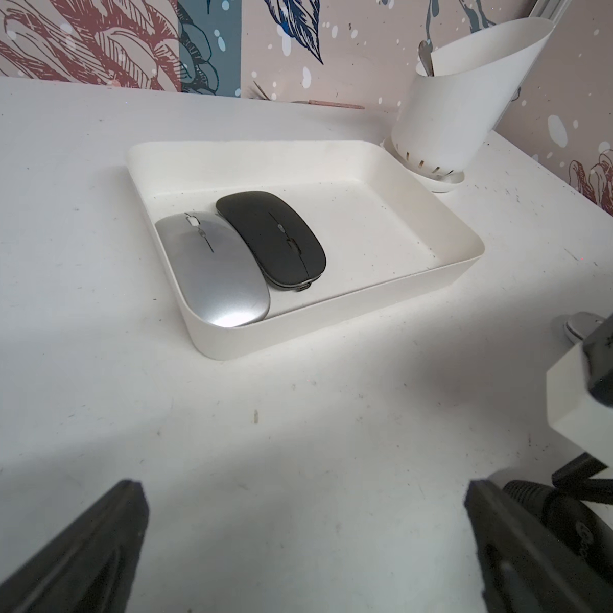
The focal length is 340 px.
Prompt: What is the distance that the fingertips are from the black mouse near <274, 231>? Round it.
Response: 0.21 meters

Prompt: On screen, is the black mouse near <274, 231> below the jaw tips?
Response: no

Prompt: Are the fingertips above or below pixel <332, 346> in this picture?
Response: below

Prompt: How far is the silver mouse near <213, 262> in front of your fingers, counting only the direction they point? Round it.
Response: 0.15 meters

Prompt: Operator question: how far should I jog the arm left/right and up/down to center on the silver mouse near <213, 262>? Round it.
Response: 0.06 meters left, 0.00 meters up

